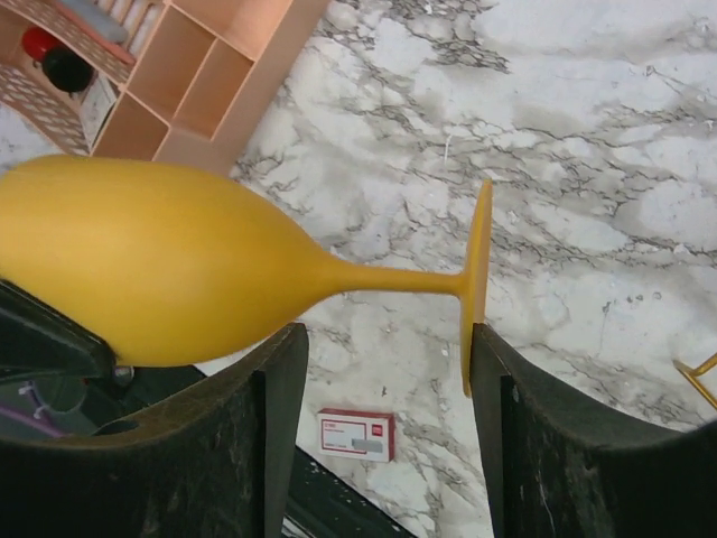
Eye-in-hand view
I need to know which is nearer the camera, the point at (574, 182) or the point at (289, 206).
the point at (574, 182)
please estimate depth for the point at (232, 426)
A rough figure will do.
roughly 0.09 m
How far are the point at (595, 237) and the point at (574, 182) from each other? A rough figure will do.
roughly 0.05 m
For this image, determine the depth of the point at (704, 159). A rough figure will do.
roughly 0.32 m
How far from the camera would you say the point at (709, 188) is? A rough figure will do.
roughly 0.32 m
